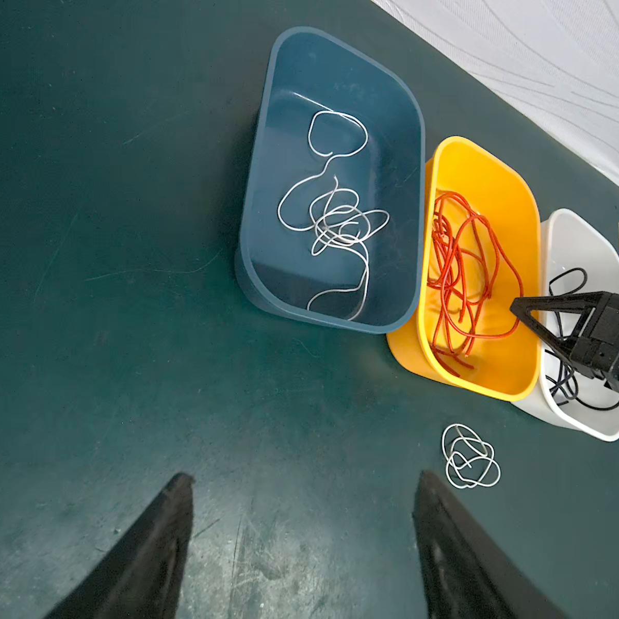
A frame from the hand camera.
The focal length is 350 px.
> Camera frame question: should the TCP go up or down to point at the blue bin seen at 316,69? Reply in plain English.
Pointing the TCP at the blue bin seen at 316,69 means moving it in the image up.
> Check the wrist cam and decide if the hand goes up or down to aim at the glossy yellow bin seen at 464,170. Reply in plain English.
From the wrist cam's viewpoint, getting the tool on the glossy yellow bin seen at 464,170 means going up.
> After going 100 millimeters forward, am I still short of the blue bin seen at 316,69?
Yes.
> From the fingertips, how far forward (along the gripper axis) is the glossy yellow bin seen at 464,170? Reply in plain English.
The fingertips would come level with the glossy yellow bin seen at 464,170 after a forward move of 354 millimeters.
> do i go right to grab the blue bin seen at 316,69?
Yes.
> The glossy yellow bin seen at 464,170, left or right of the fingertips, and how much? Reply in plain English.
Compared with the fingertips, the glossy yellow bin seen at 464,170 sits off to the side by 185 millimeters right.
